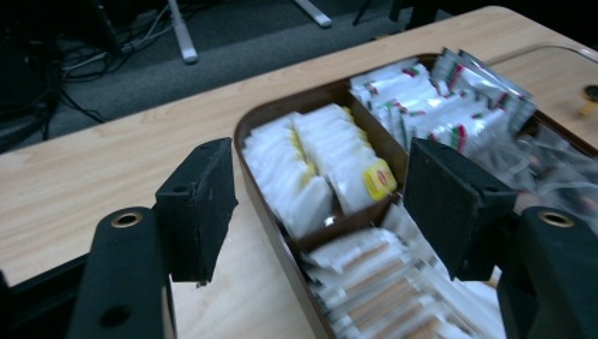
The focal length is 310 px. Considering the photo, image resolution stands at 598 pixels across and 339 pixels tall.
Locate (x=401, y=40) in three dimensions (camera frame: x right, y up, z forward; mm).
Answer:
(155, 197, 463)

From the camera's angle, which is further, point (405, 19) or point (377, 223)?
point (405, 19)

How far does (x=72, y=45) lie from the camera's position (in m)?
1.721

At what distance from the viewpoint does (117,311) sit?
0.167 feet

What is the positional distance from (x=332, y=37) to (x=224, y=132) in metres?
1.639

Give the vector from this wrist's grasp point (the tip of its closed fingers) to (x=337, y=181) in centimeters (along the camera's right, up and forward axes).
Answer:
(2.3, -0.8, 14.7)

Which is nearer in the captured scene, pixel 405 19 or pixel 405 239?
pixel 405 239

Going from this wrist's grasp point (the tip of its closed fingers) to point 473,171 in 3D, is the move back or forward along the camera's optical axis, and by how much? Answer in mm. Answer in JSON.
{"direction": "back", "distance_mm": 28}

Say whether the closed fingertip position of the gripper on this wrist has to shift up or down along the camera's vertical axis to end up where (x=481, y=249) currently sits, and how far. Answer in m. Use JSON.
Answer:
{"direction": "down", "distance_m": 0.018}

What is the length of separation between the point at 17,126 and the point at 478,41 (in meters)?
1.688

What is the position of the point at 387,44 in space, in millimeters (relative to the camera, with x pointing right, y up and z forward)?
(131, 187, 456)

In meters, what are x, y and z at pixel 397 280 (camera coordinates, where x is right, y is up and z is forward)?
(0.062, -0.070, 0.192)

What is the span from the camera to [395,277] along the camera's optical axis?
0.634ft

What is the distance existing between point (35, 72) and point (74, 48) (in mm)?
454

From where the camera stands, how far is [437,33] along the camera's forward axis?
1.559 ft

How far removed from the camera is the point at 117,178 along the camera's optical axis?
30.6cm

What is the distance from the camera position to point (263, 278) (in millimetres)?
241

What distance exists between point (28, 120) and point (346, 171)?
5.311 feet

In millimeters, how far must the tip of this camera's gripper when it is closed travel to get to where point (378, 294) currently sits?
113

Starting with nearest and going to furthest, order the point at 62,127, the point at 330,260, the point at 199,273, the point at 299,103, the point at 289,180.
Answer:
the point at 199,273
the point at 330,260
the point at 289,180
the point at 299,103
the point at 62,127

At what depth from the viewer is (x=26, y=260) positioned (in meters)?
0.253

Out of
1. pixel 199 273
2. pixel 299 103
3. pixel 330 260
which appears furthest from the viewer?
pixel 299 103

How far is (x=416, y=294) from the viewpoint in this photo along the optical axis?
0.188 meters

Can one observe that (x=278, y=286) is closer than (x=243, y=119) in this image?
Yes

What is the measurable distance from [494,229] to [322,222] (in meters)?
0.186

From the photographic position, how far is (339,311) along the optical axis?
0.593 ft

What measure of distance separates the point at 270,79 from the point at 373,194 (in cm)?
22.3
